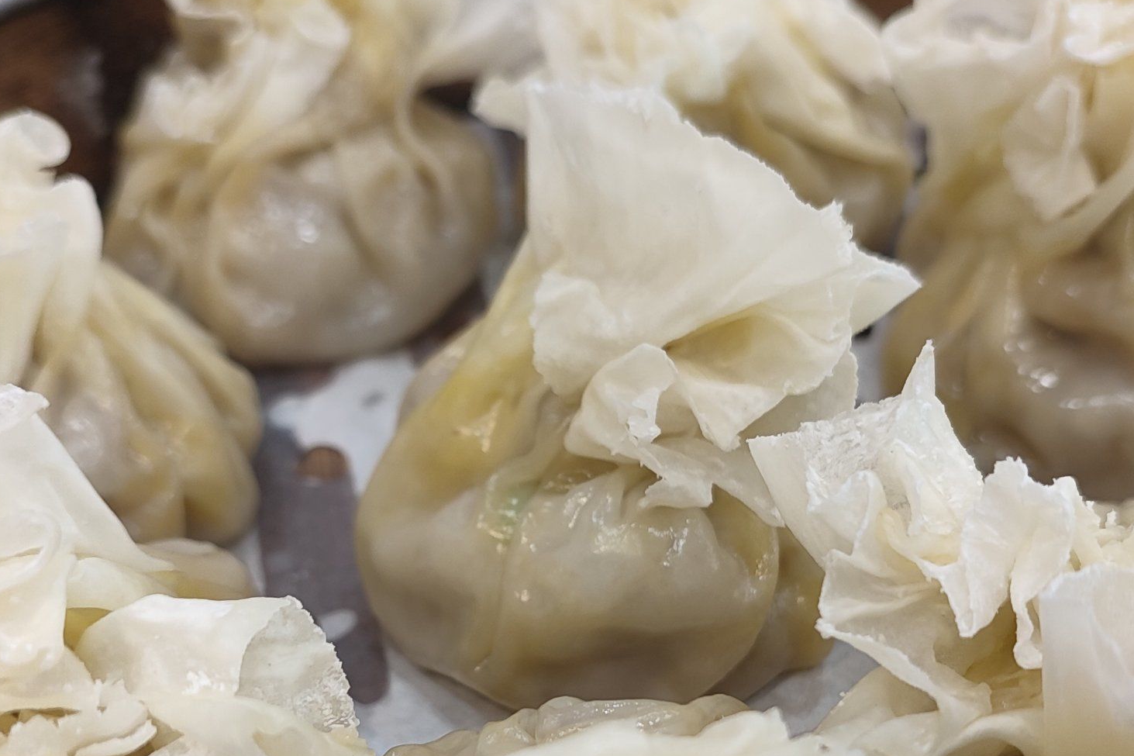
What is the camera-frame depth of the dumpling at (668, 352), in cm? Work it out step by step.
Edges: (723, 138), (511, 706)
True size across the line of sight ≈ 6.5 cm
Size in the image = √((723 - 511)² + (706 - 138)²) = 606 px
Focal length ≈ 1530 px
Depth = focal length · true size / size in the image = 1530 · 6.5 / 606 = 16.4 cm
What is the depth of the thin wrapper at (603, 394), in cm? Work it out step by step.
Edges: (722, 137), (516, 707)
True size across the line of sight ≈ 6.5 cm
Size in the image = √((722 - 516)² + (707 - 137)²) = 606 px
Depth = focal length · true size / size in the image = 1530 · 6.5 / 606 = 16.4 cm
